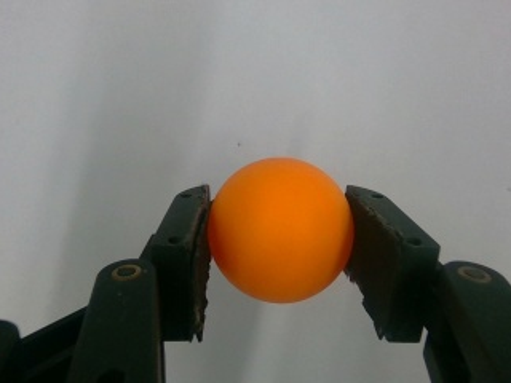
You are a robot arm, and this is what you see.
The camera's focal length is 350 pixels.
### Measure the width of the orange ball at x=281, y=221 from the image. Measure in millimeters. Digits only.
35

### For this image, determine the depth of the orange ball at x=281, y=221. Measure in millimeters. Digits only.
77

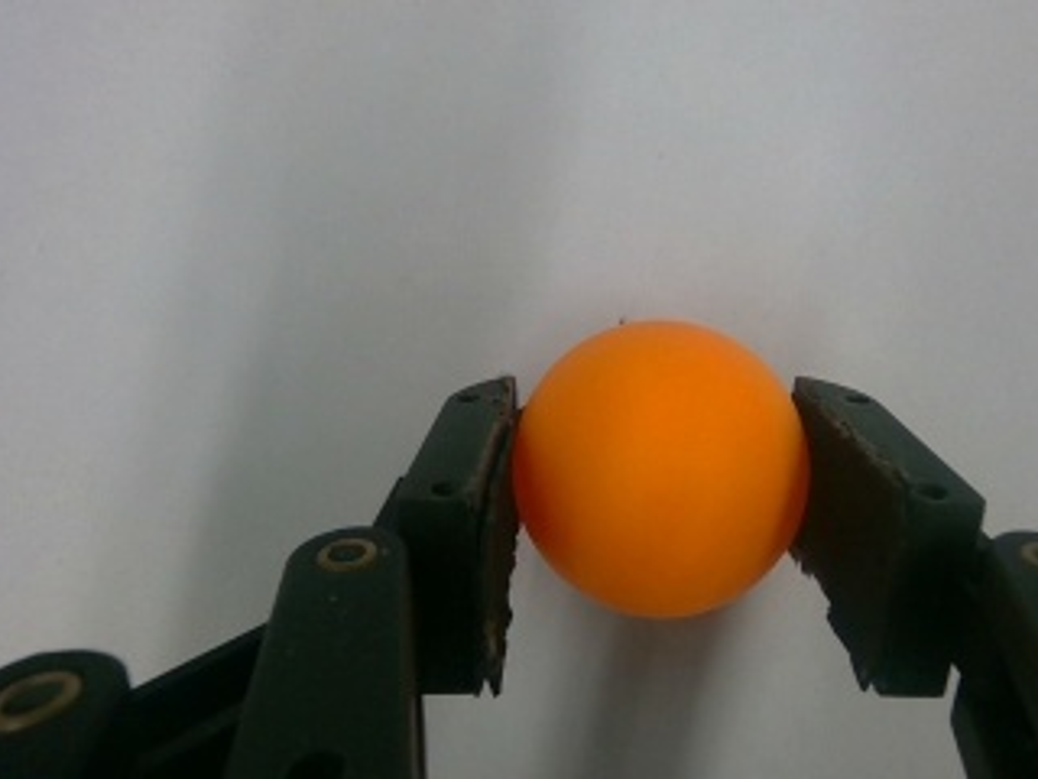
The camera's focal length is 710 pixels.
### For this image, determine the depth of the orange ball at x=663, y=446. Measure in millimeters. Digits only.
76

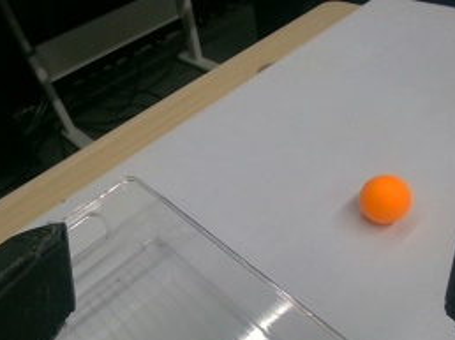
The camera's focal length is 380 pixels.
### For this image, determine the depth of the orange ball at x=385, y=198. Measure in millimeters. Digits only.
305

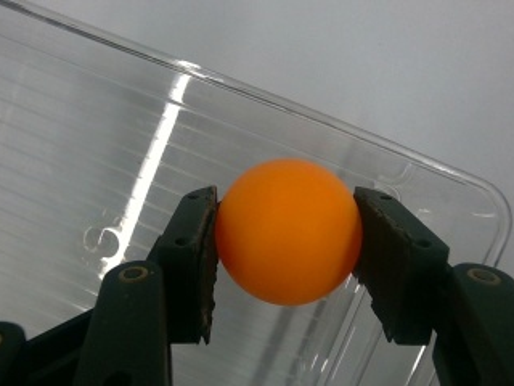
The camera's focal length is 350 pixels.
### For this image, determine the depth of the orange ball at x=286, y=222. Measure in millimeters. Digits only.
76

